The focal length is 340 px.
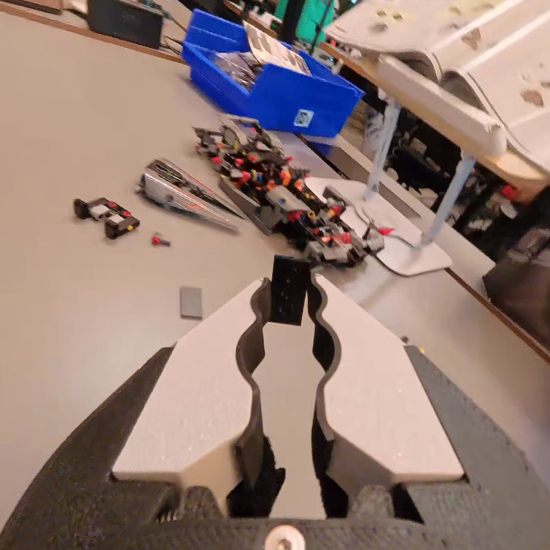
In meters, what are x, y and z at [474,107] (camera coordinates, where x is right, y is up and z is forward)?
(0.208, 0.169, 0.365)

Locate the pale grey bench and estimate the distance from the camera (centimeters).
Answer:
(14, 302), 21.6 centimeters

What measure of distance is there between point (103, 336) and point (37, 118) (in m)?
0.293

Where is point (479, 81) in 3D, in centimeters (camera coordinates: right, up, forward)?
(20.9, 19.1, 36.1)

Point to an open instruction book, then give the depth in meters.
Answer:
[543, 59], 0.357 meters

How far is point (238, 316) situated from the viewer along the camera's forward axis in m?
0.106

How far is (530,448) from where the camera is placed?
27.5 centimetres

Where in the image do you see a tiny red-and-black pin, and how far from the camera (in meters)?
(160,241), 0.306 meters

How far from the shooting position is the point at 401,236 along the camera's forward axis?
1.643 feet

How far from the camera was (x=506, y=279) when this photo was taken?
0.453 metres

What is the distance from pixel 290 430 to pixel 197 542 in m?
0.179

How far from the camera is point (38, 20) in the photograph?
0.601m

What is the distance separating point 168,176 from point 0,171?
13.3 cm

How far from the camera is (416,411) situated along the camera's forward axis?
7.1 cm

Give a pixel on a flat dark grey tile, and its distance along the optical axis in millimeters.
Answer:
(190, 302), 263 millimeters

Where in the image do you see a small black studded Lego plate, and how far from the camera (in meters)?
(289, 291), 0.151 meters

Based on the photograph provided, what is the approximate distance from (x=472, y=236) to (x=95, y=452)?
224.4 cm

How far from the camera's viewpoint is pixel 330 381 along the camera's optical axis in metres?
0.080

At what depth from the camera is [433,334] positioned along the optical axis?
1.160 ft
